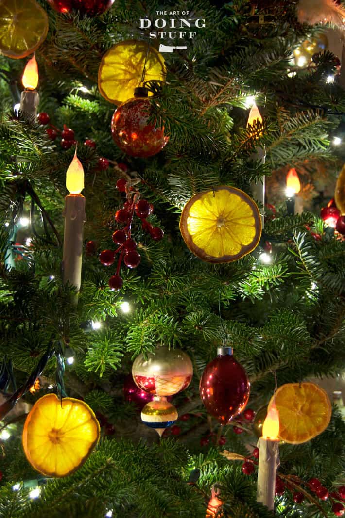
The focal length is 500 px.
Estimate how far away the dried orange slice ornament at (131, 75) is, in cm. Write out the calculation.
Edges: (98, 89), (161, 55)
Physical size ≈ 10.3 cm
Size in the image = √((161 − 98)² + (89 − 55)²) = 72 px
Distance = focal length × physical size ÷ size in the image = 500 × 10.3 ÷ 72 = 71.5 cm
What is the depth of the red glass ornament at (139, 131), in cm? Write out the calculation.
Edges: (123, 104), (151, 156)
Physical size ≈ 7.7 cm
Size in the image = √((151 − 123)² + (156 − 104)²) = 59 px
Distance = focal length × physical size ÷ size in the image = 500 × 7.7 ÷ 59 = 65.3 cm
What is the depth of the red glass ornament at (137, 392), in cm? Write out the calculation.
Edges: (125, 378), (150, 401)
Physical size ≈ 5.8 cm
Size in the image = √((150 − 125)² + (401 − 378)²) = 34 px
Distance = focal length × physical size ÷ size in the image = 500 × 5.8 ÷ 34 = 85.3 cm
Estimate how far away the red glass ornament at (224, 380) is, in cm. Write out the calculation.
Edges: (224, 346), (224, 424)
Physical size ≈ 10.1 cm
Size in the image = 424 − 346 = 78 px
Distance = focal length × physical size ÷ size in the image = 500 × 10.1 ÷ 78 = 64.7 cm
